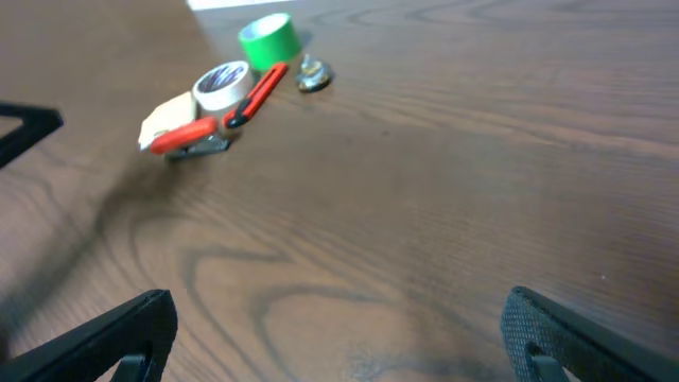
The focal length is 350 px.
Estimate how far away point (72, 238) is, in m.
0.399
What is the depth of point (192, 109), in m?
0.495
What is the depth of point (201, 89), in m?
0.517
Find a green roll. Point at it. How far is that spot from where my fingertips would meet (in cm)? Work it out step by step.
Where the fingertips would meet: at (335, 316), depth ≈ 9.5 cm
Green roll: at (270, 40), depth ≈ 52.0 cm
Ahead = object depth - fingertip depth = 52.0 - 9.5 = 42.5 cm
Right of the fingertips ≈ -10.0 cm
Down from the fingertips ≈ -26.0 cm
Distance = √(ahead² + right² + down²) = √(42.5² + (-10.0)² + (-26.0)²) = 50.8 cm
